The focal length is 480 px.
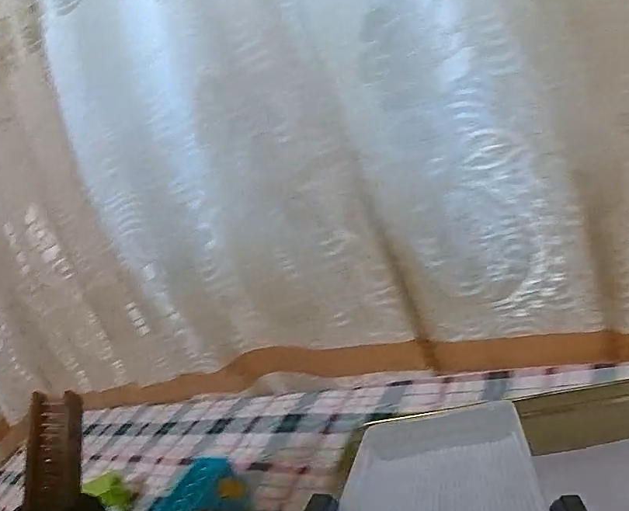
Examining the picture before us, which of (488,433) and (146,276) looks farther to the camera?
(146,276)

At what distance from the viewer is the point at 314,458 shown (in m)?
0.33

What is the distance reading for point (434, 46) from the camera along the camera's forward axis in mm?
285

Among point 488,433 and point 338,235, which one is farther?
point 338,235

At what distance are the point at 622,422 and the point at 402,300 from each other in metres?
0.20

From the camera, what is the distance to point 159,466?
399mm

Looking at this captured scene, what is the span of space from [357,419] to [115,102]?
37.3cm

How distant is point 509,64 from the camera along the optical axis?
26.5cm

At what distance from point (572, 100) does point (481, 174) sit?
0.08 metres

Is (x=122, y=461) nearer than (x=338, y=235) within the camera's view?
No

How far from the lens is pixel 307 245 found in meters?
0.38

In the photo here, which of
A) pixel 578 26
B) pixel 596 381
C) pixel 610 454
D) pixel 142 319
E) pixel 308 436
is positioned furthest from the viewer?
pixel 142 319

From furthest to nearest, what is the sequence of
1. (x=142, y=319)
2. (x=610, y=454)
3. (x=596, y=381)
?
(x=142, y=319)
(x=596, y=381)
(x=610, y=454)

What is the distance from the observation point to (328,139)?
34.3cm

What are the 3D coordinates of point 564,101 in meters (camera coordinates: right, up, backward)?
(0.151, 0.110, -0.271)

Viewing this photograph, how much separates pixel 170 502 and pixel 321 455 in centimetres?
11.9

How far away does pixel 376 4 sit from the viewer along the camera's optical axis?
11.53 inches

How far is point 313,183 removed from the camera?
352mm

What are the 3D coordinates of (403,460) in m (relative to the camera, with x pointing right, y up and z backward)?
(0.024, -0.057, -0.121)

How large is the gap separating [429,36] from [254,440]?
33.7 centimetres

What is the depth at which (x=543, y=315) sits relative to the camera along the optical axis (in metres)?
0.32

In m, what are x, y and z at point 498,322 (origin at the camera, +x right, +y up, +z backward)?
(0.139, -0.049, -0.340)

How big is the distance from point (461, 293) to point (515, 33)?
195mm
